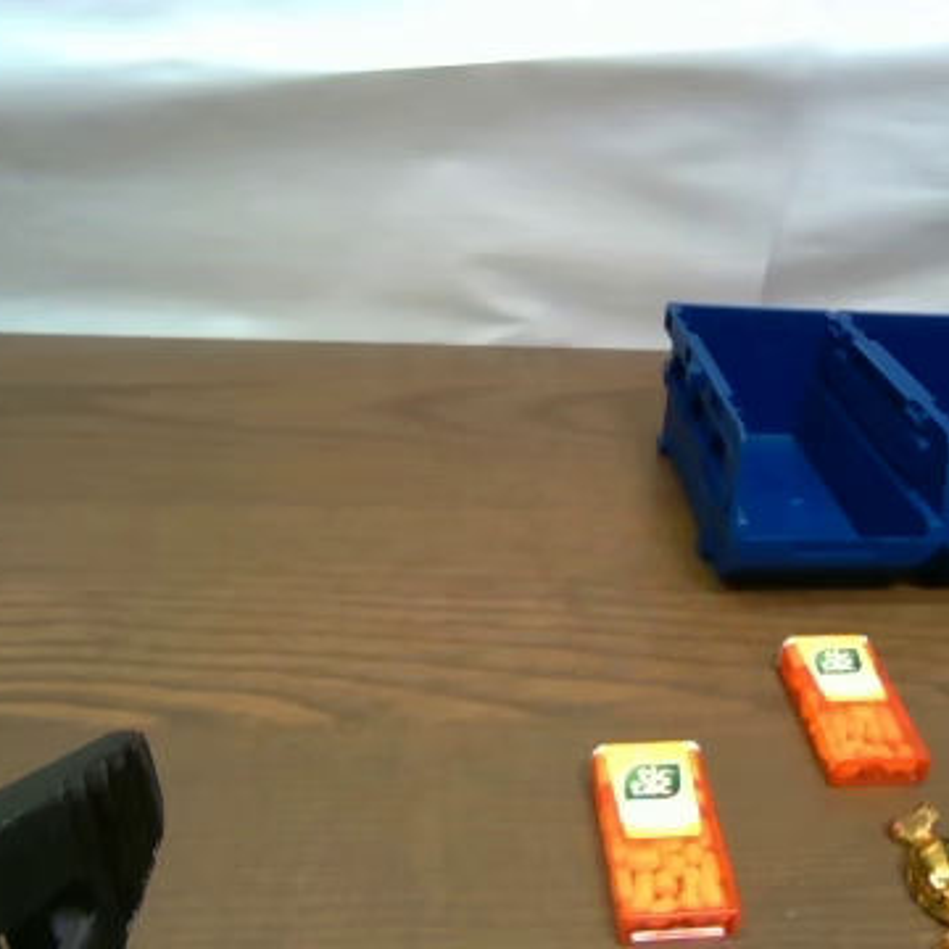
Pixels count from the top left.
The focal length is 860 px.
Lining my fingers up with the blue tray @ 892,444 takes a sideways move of 142mm right.
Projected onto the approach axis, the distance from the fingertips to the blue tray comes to 312mm.
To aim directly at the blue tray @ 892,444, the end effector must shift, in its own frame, down.
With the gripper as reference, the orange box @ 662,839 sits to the right.
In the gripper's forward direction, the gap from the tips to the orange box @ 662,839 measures 125mm.
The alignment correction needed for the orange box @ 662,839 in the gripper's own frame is 27mm right and 154mm down.
